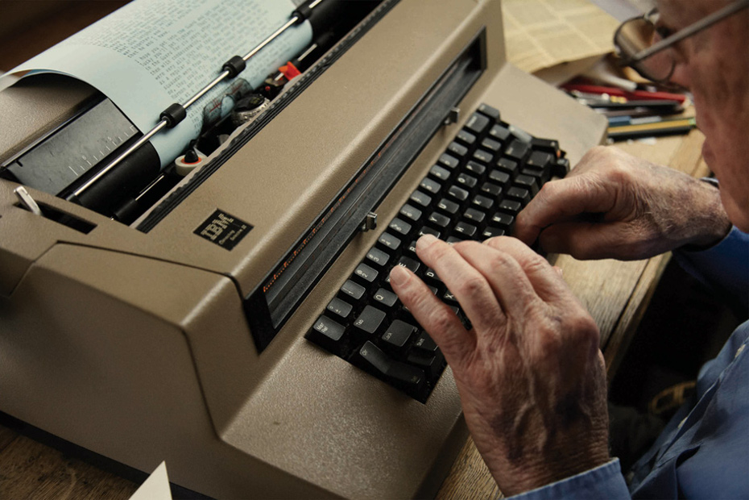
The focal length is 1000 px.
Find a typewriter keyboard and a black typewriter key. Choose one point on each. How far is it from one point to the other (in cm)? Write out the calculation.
Typewriter keyboard: pixel (446, 215), depth ≈ 79.0 cm
Black typewriter key: pixel (391, 368), depth ≈ 68.3 cm
Offset in the image plane ≈ 11.7 cm
Depth offset = 79.0 − 68.3 = 10.7 cm
Total distance = √(offset in the image plane² + depth offset²) = √(11.7² + 10.7²) = 15.9 cm
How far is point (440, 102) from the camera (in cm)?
86.0
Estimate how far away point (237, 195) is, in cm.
68.7
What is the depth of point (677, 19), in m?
0.647
